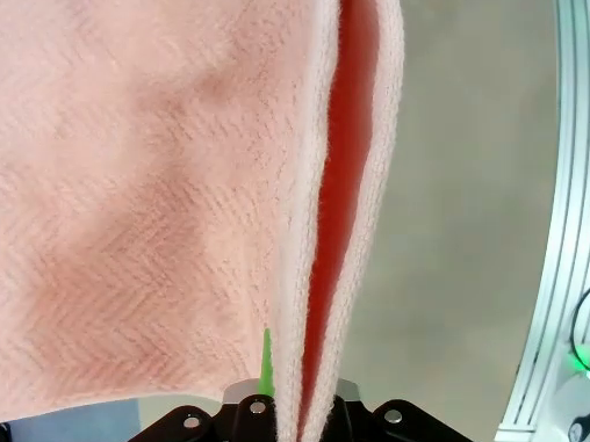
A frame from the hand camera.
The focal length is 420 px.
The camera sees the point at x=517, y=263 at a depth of 19.7 in.
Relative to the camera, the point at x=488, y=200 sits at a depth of 19.7 in.
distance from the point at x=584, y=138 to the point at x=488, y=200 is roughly 10.7 in
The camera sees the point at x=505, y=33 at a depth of 18.5 in.
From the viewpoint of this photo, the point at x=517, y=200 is 19.4 in away.
